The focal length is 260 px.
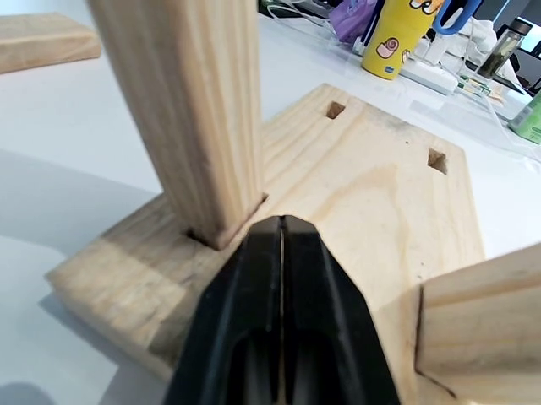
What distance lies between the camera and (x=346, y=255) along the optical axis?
107 millimetres

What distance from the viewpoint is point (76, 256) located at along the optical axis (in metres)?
0.08

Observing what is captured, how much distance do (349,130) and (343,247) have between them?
0.10m

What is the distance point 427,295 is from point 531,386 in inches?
1.59

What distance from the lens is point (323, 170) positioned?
0.14 m

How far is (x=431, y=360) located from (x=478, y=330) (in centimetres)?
1.7

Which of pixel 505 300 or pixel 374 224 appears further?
pixel 374 224

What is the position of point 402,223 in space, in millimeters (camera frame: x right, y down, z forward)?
(64, 3, 127)

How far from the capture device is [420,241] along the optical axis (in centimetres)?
12.1

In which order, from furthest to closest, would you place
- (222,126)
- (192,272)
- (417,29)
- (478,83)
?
(478,83) > (417,29) > (192,272) > (222,126)

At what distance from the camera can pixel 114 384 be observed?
0.07 meters

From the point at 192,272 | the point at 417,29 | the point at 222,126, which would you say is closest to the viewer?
the point at 222,126

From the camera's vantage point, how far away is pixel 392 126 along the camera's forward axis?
195 millimetres

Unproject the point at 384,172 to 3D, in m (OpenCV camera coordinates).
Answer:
(0.066, -0.026, 0.152)

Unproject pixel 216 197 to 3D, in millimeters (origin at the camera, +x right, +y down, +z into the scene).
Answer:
(-16, -5, 73)

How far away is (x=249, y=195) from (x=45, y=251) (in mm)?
76

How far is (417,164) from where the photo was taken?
169 millimetres

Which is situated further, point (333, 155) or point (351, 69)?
point (351, 69)

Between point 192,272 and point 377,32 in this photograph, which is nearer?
point 192,272

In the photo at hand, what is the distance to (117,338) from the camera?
0.236 ft

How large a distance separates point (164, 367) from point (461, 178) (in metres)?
0.20

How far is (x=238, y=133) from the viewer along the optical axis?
69 mm

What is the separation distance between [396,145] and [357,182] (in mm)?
62
